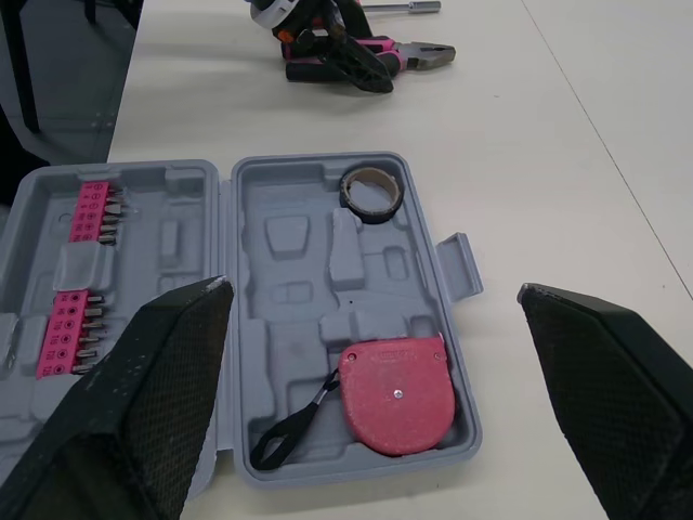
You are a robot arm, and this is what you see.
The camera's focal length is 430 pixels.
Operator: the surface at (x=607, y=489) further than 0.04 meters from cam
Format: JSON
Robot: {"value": true}
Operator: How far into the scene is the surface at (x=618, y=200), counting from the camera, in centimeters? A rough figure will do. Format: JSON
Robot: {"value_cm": 32}
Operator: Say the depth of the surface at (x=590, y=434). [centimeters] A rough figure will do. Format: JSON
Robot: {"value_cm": 7}
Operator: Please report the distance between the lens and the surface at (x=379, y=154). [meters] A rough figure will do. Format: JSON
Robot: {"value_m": 0.29}
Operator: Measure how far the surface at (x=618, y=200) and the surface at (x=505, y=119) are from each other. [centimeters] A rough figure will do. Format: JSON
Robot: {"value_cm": 11}
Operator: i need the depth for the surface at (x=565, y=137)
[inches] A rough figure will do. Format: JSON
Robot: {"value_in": 14}
